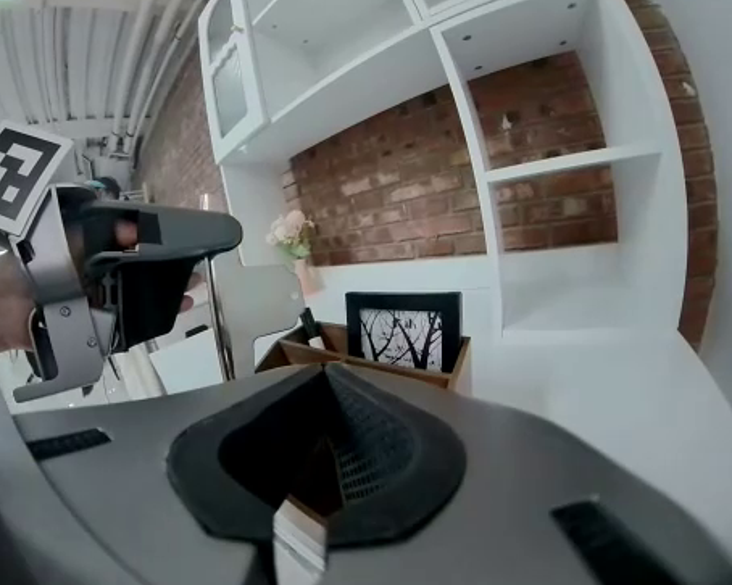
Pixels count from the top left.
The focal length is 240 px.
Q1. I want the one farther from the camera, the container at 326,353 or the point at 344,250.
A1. point at 344,250

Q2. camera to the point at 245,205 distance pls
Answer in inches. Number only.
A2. 28.0

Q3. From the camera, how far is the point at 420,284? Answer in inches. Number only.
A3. 27.0

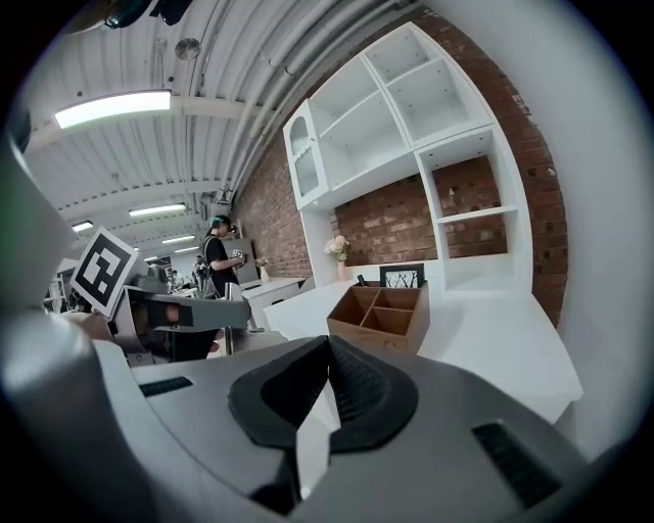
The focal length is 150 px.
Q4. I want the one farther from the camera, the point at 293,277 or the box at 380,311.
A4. point at 293,277

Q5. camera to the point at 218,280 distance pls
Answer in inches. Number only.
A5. 51.8

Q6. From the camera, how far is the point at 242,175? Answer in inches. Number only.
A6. 86.3

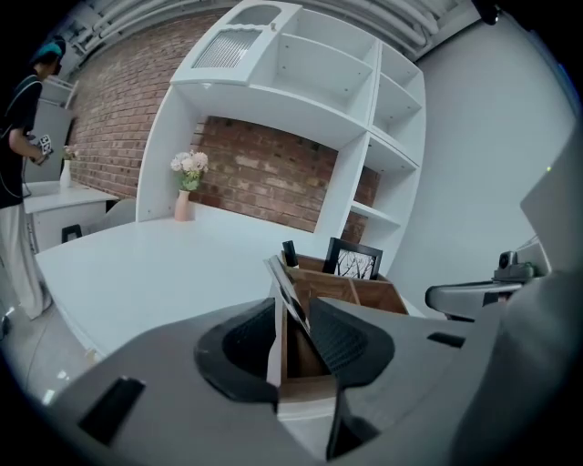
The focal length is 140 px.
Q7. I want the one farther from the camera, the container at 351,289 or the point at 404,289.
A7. point at 404,289

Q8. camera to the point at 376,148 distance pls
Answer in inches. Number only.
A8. 16.6

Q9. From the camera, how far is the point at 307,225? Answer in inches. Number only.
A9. 28.9

